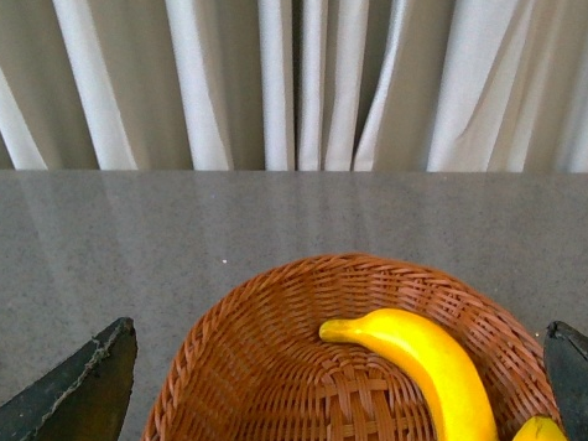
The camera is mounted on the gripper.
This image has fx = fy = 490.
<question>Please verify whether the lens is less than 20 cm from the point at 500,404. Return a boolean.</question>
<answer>False</answer>
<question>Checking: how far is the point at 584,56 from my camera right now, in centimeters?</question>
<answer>That's 59.1 cm.</answer>
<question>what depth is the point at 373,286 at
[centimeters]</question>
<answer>I'd say 39.6 cm.</answer>
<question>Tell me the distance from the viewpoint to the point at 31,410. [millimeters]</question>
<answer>Estimated at 71 mm.</answer>
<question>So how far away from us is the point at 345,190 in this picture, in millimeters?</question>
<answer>Its depth is about 641 mm.</answer>
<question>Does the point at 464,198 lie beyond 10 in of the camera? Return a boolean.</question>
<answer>True</answer>
